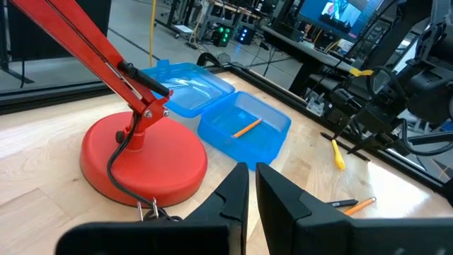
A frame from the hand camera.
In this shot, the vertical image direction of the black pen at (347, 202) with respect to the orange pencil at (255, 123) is down.
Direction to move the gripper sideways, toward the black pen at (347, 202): right.
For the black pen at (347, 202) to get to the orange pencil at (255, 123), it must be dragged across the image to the left.
